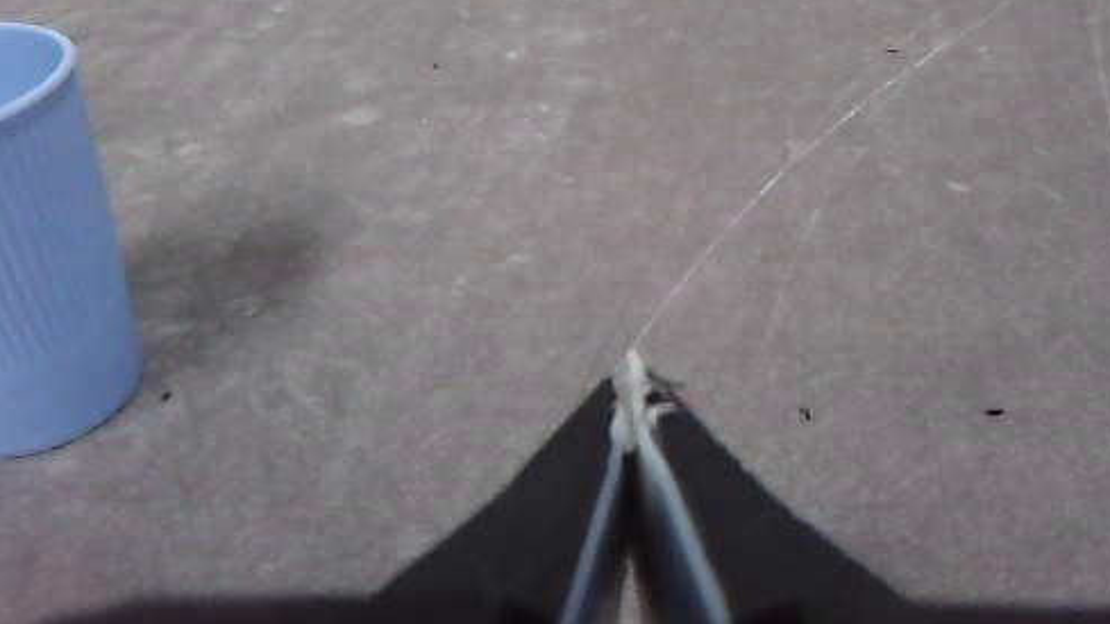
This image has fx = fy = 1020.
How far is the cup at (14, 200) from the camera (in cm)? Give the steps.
True span ≈ 12.5 cm
Edge pixels: (14, 23), (14, 454)
Apparent span = 454 − 23 = 431 px
Depth = focal length × true span ÷ apparent span = 1020 × 12.5 ÷ 431 = 29.6 cm
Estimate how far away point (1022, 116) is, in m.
0.430
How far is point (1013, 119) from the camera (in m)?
0.428
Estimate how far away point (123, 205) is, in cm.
41.6
